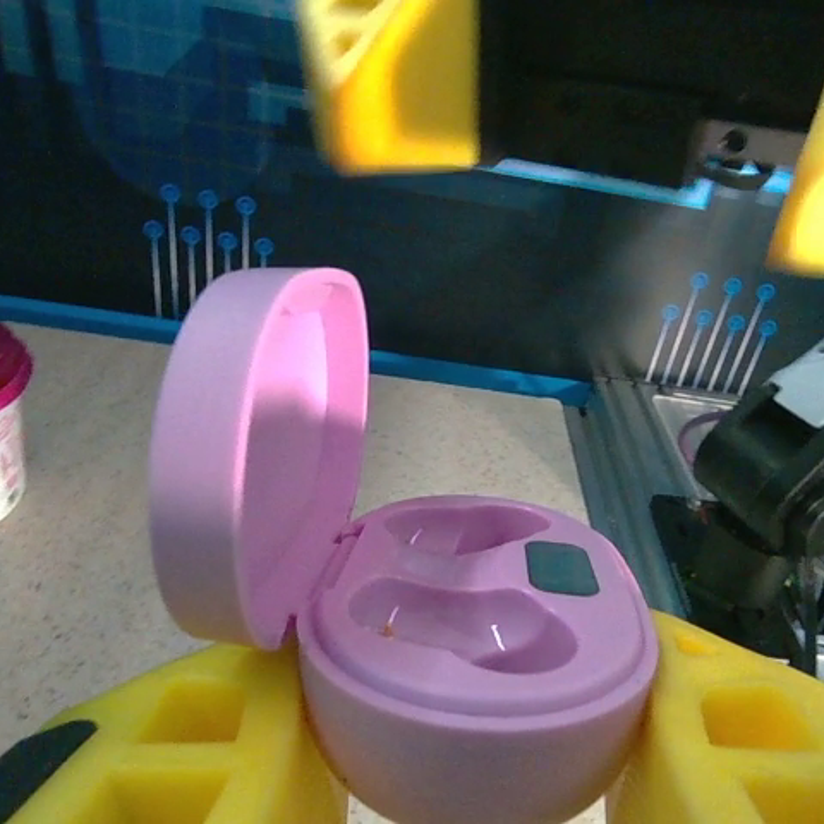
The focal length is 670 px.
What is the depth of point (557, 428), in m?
0.639
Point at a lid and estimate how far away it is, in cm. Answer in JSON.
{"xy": [224, 579], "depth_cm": 5.5}
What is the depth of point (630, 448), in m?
0.623
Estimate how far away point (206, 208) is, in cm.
65.0
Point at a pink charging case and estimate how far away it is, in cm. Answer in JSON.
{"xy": [476, 634], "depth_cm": 7.3}
